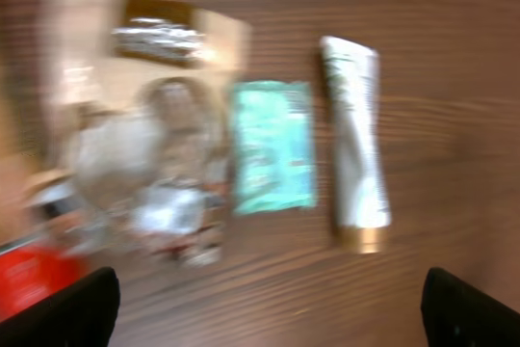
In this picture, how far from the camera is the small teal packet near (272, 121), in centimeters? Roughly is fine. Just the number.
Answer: 29
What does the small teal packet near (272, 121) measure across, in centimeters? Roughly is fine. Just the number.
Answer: 7
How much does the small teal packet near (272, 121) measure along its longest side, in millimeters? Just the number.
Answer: 122
